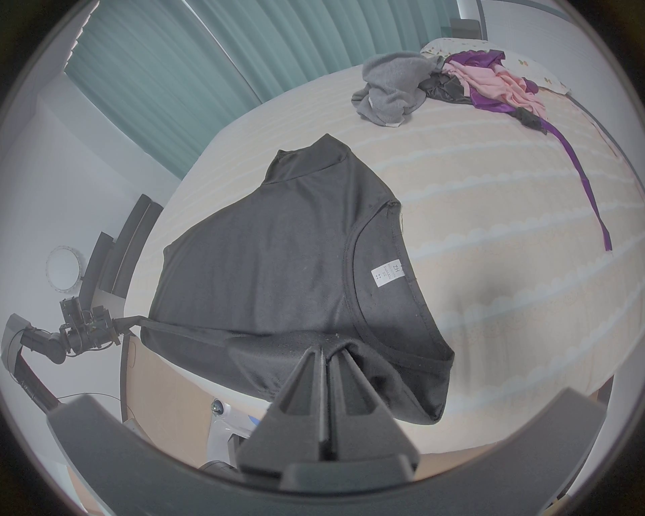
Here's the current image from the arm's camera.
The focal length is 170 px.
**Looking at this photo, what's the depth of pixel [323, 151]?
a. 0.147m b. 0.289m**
b

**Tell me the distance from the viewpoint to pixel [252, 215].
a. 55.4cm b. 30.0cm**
b

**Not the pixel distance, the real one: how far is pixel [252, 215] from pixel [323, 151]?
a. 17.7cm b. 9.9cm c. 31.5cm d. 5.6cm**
a

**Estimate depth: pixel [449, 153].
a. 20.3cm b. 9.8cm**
a

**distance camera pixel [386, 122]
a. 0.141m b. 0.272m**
b

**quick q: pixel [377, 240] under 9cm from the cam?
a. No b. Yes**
a

